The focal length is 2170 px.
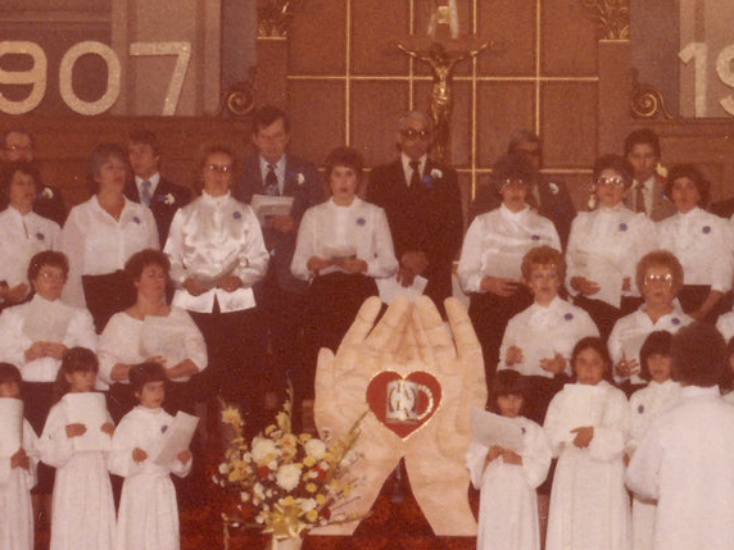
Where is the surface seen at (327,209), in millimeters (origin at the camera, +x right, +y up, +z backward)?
(-209, 349, -11560)

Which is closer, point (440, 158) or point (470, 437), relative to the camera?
point (470, 437)

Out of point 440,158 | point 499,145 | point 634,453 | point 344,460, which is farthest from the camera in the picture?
point 499,145

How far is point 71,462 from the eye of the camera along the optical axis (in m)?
10.2

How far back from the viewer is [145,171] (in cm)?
1218

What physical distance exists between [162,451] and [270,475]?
20.7 inches

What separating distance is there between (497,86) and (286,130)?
192 inches

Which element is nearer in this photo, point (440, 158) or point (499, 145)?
point (440, 158)

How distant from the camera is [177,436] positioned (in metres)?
10.0

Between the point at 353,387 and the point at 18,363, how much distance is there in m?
1.70

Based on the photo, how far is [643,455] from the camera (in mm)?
8561

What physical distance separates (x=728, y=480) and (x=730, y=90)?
8719 millimetres

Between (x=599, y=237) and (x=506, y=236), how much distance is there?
51 cm

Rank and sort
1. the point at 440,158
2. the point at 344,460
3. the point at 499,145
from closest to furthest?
the point at 344,460 < the point at 440,158 < the point at 499,145

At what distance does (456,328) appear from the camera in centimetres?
1117

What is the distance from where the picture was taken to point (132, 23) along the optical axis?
1775cm

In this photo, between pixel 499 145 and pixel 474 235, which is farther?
pixel 499 145

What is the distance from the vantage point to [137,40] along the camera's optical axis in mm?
17715

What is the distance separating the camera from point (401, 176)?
483 inches

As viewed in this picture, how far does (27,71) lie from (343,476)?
7929 mm

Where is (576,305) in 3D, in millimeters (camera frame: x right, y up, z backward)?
(1115, -164, -11514)

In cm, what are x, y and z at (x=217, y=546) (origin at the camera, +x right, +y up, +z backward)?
(-73, -133, -1059)

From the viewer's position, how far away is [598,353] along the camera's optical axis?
33.1ft
